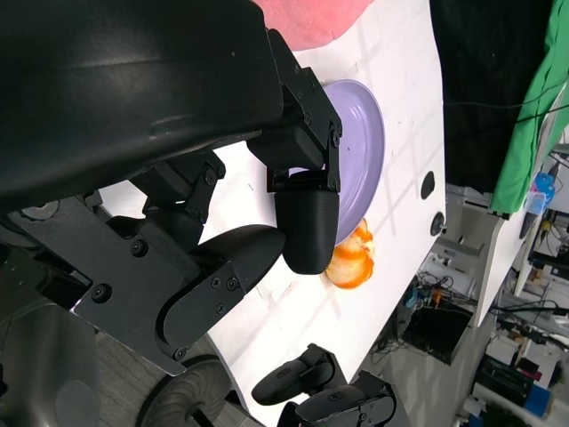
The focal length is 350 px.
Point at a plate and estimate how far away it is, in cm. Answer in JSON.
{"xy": [360, 147], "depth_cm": 45.4}
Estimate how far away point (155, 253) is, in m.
0.08
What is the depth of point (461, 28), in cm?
76.7
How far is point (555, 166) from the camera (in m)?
1.37
